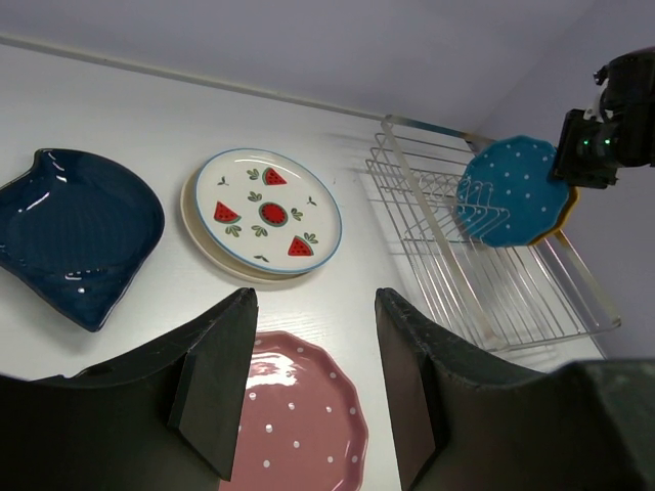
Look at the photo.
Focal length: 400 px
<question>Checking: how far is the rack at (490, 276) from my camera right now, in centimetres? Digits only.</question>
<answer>71.9</answer>
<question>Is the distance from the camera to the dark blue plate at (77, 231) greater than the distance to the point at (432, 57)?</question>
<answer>No.</answer>
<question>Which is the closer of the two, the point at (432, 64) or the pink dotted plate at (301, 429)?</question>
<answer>pink dotted plate at (301, 429)</answer>
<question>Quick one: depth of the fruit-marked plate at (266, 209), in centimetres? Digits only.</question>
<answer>53.7</answer>
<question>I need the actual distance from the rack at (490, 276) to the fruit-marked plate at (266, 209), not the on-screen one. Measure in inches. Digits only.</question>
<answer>16.9</answer>
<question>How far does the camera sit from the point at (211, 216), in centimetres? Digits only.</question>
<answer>48.6</answer>
